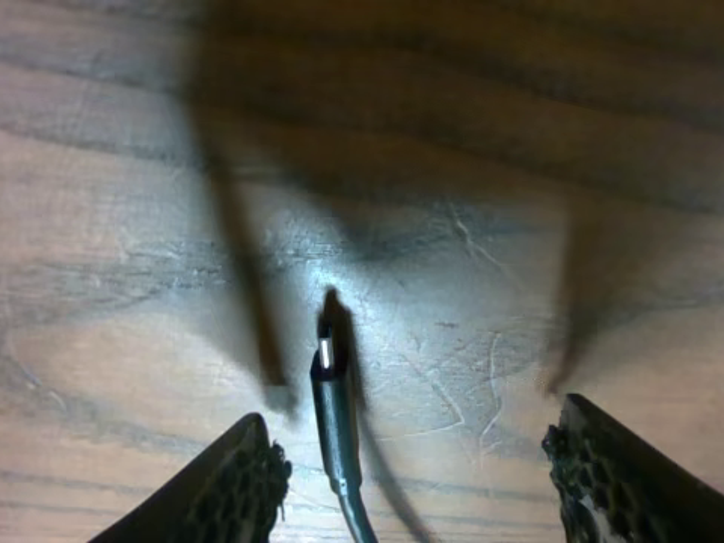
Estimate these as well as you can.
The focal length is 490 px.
The camera sees the surface at x=622, y=315 at a depth of 0.090 meters.
In the real scene, the surface at x=370, y=153 and the surface at x=251, y=353 are separated by 0.047 meters, point to point.
The surface at x=552, y=195 has a depth from the camera of 0.077 meters.
Taking depth into account, the surface at x=430, y=144 and the surface at x=622, y=315 are 0.051 meters apart.
